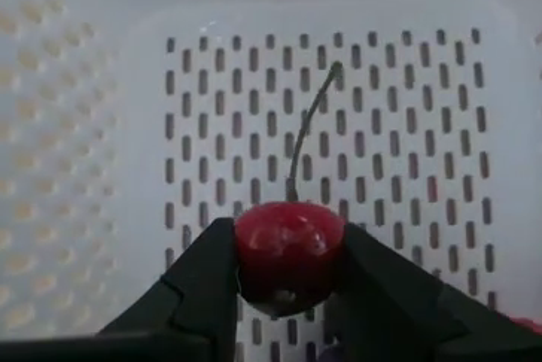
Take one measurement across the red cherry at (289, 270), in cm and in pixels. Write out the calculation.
Real span ≈ 2.2 cm
Endpoints: (289, 201), (289, 315)
Apparent span = 315 - 201 = 114 px
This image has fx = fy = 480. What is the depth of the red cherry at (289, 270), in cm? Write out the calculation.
Depth = focal length × real span / apparent span = 480 × 2.2 / 114 = 9.3 cm
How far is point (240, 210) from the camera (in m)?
0.155
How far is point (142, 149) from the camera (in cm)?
15.7
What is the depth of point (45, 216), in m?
0.109
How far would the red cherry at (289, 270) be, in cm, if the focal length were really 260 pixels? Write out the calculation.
Depth = focal length × real span / apparent span = 260 × 2.2 / 114 = 5.0 cm
